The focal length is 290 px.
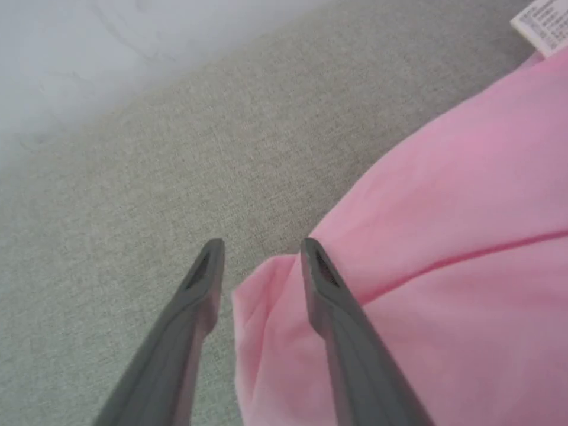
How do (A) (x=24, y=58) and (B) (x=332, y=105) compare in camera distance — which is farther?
(A) (x=24, y=58)

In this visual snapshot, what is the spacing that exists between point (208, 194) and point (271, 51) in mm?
116

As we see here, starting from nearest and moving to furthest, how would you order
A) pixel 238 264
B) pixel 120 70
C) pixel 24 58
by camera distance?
pixel 238 264
pixel 24 58
pixel 120 70

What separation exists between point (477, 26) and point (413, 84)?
62 millimetres

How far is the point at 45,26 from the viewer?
0.694 ft

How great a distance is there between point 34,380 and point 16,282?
0.214ft

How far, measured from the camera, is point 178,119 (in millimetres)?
199

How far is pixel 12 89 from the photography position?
9.54 inches

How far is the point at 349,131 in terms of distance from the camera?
167 millimetres

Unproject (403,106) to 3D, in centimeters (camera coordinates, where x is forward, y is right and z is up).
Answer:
(16.5, 6.8, 6.1)

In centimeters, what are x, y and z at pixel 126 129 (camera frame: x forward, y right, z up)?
(20.0, -11.2, 5.9)

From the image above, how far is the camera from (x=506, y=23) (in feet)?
0.565

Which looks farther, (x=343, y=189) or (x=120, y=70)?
(x=120, y=70)

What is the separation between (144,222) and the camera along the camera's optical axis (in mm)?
178

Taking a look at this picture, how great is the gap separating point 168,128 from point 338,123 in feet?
0.381

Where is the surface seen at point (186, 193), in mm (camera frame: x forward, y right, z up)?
(178, -60, 12)

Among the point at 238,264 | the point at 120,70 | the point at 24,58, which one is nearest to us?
the point at 238,264

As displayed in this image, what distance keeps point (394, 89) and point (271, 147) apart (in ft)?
0.264

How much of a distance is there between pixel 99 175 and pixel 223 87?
0.350 ft

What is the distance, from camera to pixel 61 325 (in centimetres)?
16.7

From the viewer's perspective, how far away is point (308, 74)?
0.190 meters

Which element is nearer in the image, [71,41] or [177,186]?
[177,186]

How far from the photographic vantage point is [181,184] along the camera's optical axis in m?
0.181
